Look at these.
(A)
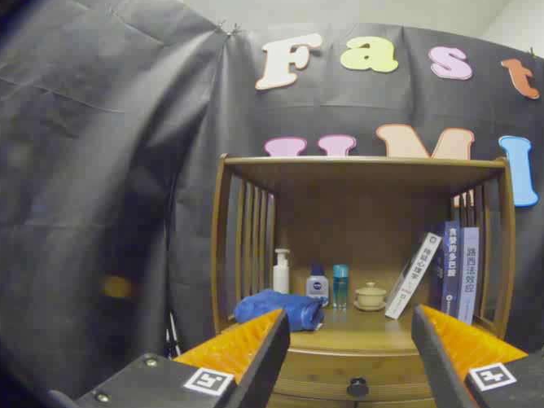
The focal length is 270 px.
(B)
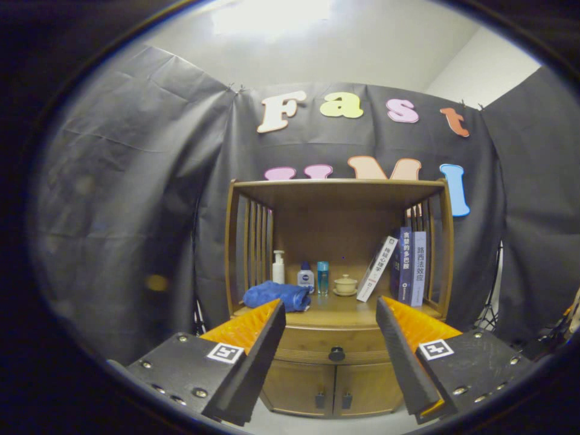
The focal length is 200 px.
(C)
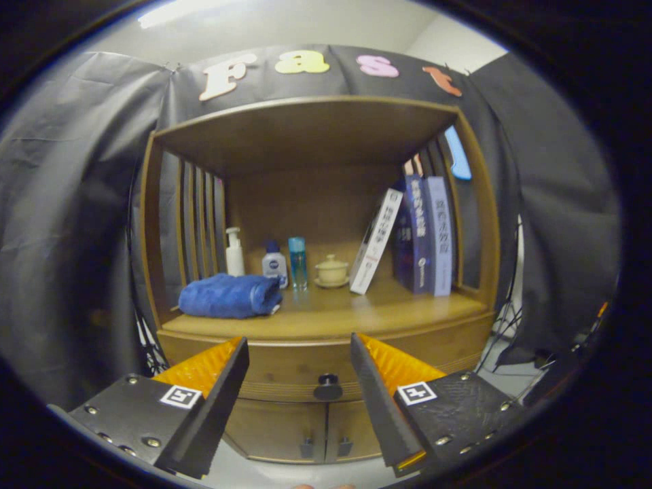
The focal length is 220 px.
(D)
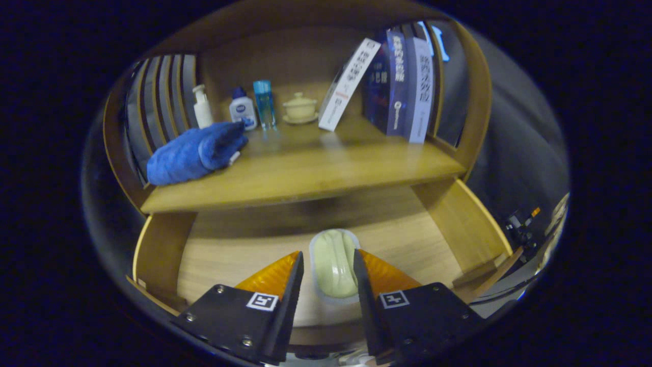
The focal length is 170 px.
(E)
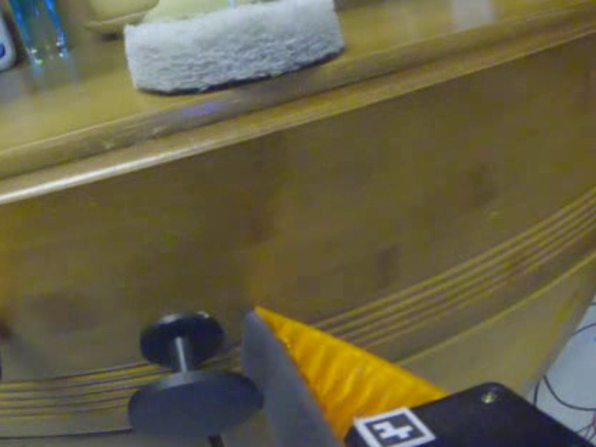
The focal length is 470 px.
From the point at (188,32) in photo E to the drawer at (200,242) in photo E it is seven centimetres.
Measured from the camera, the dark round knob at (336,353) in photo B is thirty-two centimetres away.
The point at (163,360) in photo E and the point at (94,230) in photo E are six centimetres apart.
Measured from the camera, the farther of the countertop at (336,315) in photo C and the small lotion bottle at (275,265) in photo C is the small lotion bottle.
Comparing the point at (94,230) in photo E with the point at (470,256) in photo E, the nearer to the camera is the point at (94,230) in photo E.
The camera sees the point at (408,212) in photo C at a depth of forty-two centimetres.
